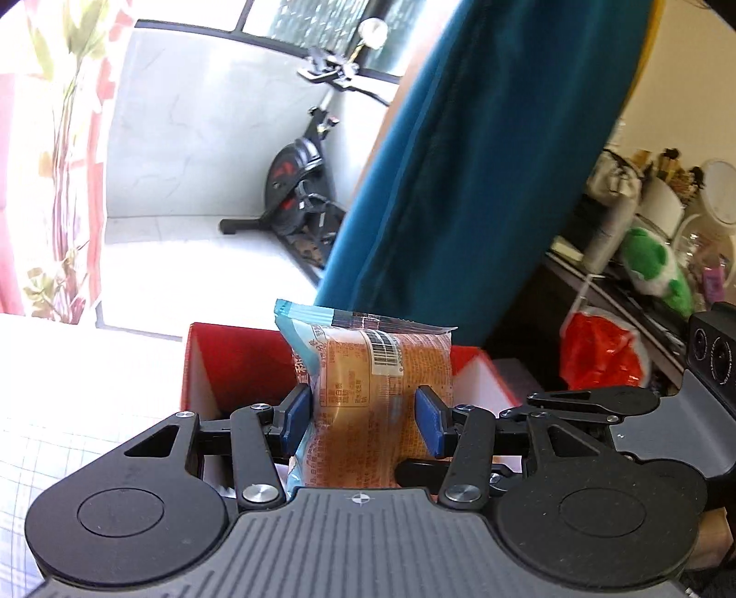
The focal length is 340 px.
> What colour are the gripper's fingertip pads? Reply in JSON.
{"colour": "blue"}
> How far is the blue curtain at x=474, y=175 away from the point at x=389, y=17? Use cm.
190.6 cm
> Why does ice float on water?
Ice floats because it is less dense than liquid water.
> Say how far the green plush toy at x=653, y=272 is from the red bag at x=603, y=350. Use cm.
21.7 cm
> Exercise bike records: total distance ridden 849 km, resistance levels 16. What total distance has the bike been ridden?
849 km
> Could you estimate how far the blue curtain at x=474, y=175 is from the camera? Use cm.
38.6 cm
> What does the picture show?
A gripper holds an orange printed packet over a red box in a room, with an exercise bike in the background.
